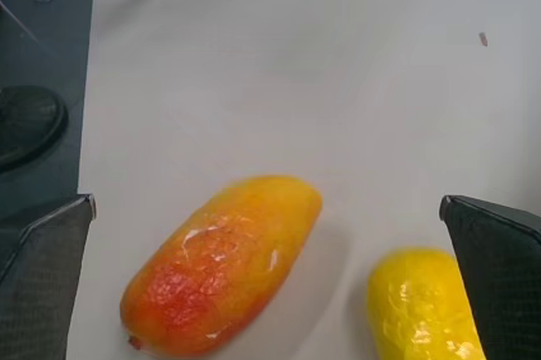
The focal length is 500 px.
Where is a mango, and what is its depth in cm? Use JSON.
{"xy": [212, 276], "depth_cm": 20.4}
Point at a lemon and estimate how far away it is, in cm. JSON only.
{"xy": [425, 333], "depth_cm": 18.2}
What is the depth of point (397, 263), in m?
0.206
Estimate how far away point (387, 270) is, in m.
0.207
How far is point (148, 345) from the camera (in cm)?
20.4
